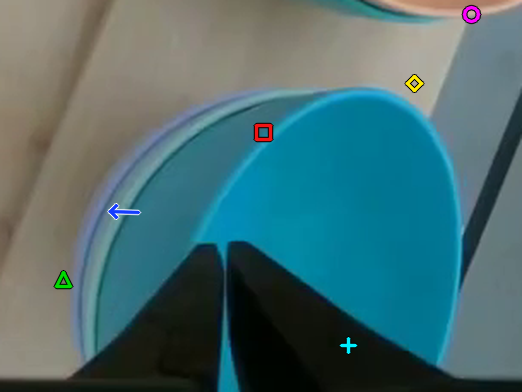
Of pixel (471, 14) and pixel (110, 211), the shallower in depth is pixel (110, 211).
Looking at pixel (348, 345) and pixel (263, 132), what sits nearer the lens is pixel (348, 345).
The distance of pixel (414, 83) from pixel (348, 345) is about 29.3 cm.
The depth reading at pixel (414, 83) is 33.8 cm.
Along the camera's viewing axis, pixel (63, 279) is 25.8 cm out.
